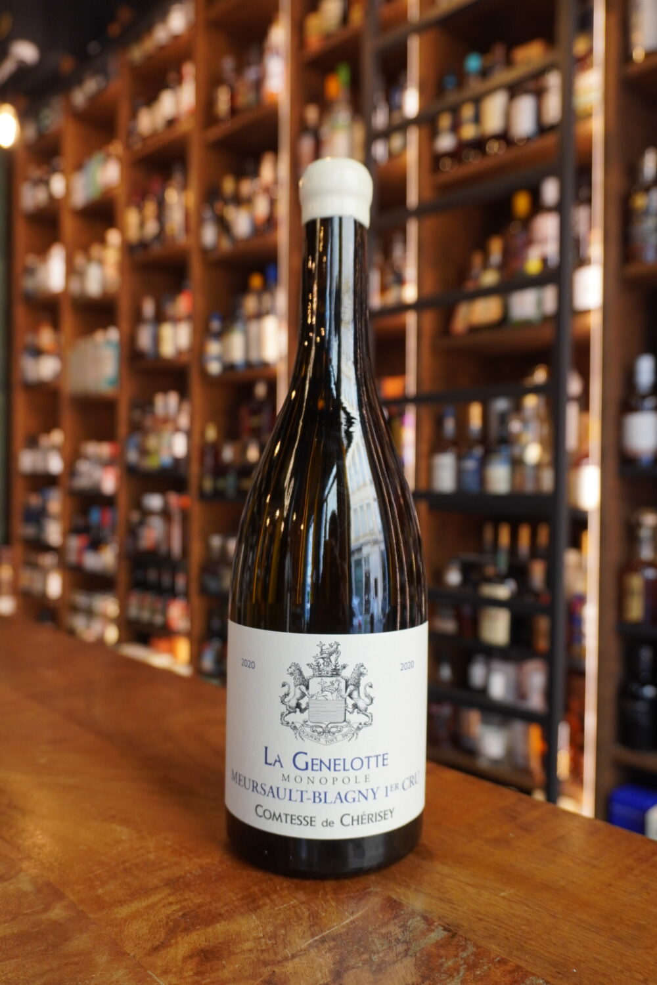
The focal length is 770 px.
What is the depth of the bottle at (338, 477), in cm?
33.1
